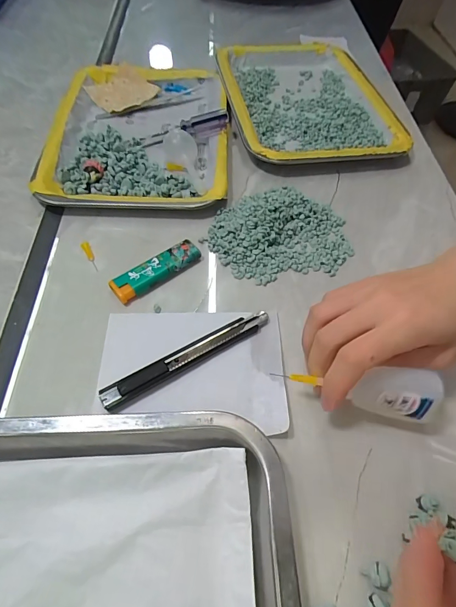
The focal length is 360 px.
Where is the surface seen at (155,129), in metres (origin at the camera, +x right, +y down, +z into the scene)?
(-0.086, -0.208, 0.425)

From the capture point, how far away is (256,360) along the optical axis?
26.7 centimetres

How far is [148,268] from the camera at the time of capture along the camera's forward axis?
0.299m

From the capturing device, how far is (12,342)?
270 millimetres

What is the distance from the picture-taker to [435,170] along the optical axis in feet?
1.356

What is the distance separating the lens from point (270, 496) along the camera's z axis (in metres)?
0.203

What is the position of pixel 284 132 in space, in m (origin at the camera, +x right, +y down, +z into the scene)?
(0.069, -0.208, 0.434)

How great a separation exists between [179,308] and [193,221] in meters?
0.102

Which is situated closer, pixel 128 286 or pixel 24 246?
pixel 128 286

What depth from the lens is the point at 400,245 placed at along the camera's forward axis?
34.5 centimetres

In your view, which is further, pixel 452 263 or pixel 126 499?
pixel 452 263

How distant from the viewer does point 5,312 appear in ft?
0.928

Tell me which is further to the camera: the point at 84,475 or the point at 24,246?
the point at 24,246

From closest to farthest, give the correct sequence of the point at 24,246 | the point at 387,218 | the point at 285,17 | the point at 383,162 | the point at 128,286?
the point at 128,286
the point at 24,246
the point at 387,218
the point at 383,162
the point at 285,17

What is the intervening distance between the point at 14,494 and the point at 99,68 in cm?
52.2

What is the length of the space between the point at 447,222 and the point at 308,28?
1.775ft

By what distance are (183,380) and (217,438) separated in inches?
1.91

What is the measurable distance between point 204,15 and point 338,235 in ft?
2.454

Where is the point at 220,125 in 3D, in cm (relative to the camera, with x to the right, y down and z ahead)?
(-0.8, -19.7, 39.5)

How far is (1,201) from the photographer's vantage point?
35.7 centimetres

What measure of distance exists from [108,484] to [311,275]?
0.731ft

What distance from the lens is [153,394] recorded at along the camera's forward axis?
0.246 m

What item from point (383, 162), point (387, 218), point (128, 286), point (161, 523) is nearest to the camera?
point (161, 523)
